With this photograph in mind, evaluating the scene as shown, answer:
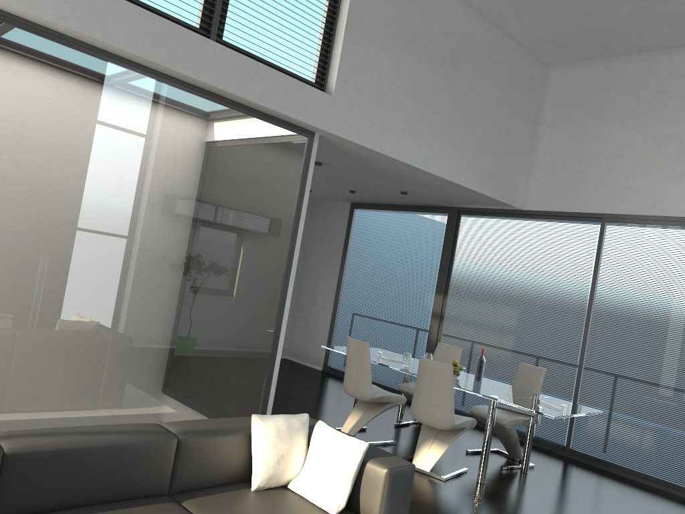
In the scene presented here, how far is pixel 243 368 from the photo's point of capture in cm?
479

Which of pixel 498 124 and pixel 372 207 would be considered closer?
pixel 498 124

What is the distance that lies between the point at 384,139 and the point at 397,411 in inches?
139

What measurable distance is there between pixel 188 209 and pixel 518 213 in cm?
445

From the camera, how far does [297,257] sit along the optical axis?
5.06 metres

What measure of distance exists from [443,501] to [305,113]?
3.18m

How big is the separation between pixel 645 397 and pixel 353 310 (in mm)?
4255

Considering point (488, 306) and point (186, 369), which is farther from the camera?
point (488, 306)

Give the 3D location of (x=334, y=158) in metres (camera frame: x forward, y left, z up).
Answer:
(6.06, 0.09, 1.01)

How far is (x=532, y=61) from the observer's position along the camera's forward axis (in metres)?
7.11

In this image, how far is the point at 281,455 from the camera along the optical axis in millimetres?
3074

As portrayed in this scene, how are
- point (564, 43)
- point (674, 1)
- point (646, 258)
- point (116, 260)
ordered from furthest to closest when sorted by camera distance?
point (564, 43), point (646, 258), point (674, 1), point (116, 260)

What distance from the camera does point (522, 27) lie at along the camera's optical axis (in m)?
6.41

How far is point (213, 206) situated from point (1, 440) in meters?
2.39

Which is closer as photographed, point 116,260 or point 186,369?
point 116,260

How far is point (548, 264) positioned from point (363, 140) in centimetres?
300

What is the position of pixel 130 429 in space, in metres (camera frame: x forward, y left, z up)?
(2.76, 0.98, -0.80)

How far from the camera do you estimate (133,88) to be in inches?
155

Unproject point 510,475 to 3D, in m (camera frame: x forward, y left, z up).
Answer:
(5.41, -1.53, -1.99)

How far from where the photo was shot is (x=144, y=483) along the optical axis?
8.90ft

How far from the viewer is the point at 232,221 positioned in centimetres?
458

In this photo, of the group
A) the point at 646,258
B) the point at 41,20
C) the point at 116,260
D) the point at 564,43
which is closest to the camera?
the point at 41,20

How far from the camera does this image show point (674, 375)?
585cm
